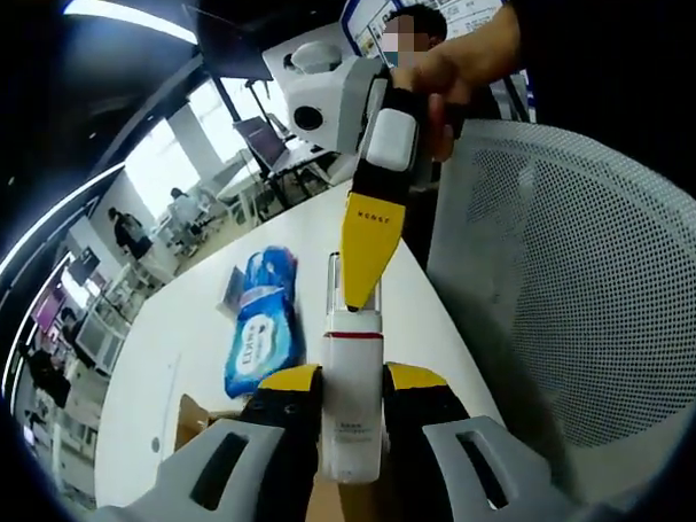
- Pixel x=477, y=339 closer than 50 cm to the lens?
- yep
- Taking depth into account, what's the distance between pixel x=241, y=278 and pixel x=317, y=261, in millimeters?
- 176 mm
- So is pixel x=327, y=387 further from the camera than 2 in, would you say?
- yep
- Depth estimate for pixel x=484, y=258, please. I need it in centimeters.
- 23.0 cm
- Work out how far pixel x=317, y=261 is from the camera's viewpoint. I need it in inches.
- 19.1 in
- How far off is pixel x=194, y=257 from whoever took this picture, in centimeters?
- 338.9 cm
